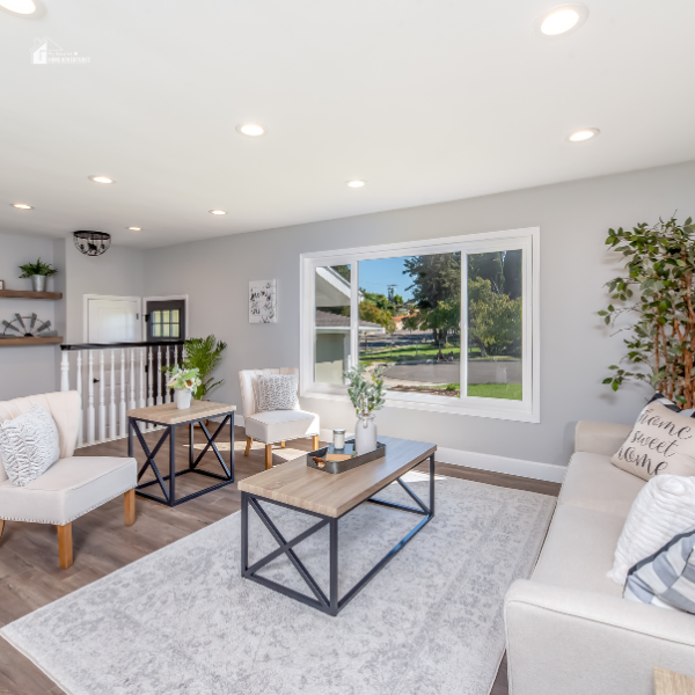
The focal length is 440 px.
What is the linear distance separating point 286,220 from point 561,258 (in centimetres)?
278

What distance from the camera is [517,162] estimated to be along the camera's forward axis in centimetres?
304

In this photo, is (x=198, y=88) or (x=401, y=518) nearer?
(x=198, y=88)

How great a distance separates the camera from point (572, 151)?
112 inches

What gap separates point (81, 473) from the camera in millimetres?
2561

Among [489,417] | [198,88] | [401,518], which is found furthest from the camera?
[489,417]

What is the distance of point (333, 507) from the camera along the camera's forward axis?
199cm

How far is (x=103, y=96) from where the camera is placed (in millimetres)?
2152

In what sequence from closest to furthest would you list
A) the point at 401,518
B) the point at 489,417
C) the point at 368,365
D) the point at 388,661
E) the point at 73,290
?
the point at 388,661
the point at 401,518
the point at 489,417
the point at 368,365
the point at 73,290

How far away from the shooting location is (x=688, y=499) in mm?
1242

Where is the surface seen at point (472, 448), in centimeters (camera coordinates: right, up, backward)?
(114, -93, -400)

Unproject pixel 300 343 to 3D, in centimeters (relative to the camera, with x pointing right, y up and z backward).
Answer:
(-54, 5, -500)

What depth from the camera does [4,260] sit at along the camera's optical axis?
17.9 feet

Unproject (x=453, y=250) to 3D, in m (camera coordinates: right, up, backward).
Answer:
(0.99, 0.91, -4.10)

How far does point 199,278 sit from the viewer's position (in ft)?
19.3

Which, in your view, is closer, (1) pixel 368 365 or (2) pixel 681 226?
(2) pixel 681 226

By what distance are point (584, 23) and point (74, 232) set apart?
5.54 m

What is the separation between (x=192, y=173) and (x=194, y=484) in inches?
97.2

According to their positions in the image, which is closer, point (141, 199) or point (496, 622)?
point (496, 622)

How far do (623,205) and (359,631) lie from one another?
3.33m

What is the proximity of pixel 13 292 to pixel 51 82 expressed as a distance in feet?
14.1

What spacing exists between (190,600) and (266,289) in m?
3.64

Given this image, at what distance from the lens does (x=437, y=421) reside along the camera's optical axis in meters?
4.18
